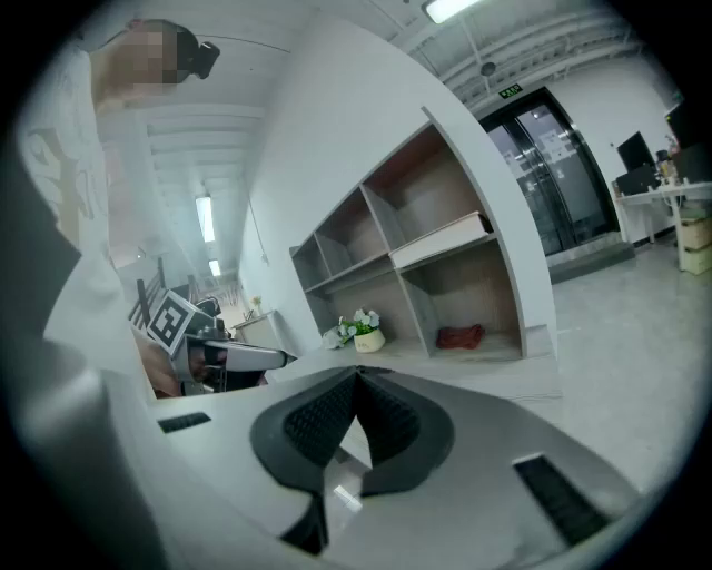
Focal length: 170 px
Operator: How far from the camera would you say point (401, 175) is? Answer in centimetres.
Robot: 46.7
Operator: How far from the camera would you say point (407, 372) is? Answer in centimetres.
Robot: 43.3
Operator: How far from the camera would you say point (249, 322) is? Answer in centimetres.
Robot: 150.5
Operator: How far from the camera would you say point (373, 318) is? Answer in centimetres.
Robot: 63.5
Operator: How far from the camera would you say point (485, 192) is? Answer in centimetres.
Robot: 33.6
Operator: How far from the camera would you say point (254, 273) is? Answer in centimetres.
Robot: 238.8
